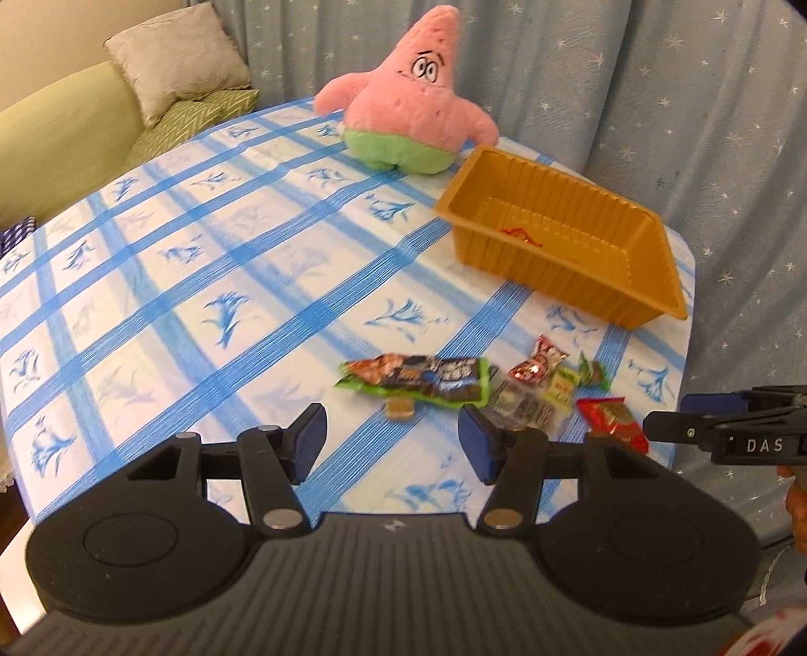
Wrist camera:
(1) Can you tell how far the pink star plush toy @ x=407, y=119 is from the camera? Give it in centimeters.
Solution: 41.2 centimeters
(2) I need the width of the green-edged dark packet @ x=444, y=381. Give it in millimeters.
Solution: 31 millimeters
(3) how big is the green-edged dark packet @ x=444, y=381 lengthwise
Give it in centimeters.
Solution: 10.6 centimeters
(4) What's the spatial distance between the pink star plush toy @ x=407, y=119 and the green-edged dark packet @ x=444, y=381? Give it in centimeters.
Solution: 32.2 centimeters
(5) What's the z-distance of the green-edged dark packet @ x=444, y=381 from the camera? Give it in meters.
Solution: 0.272 meters
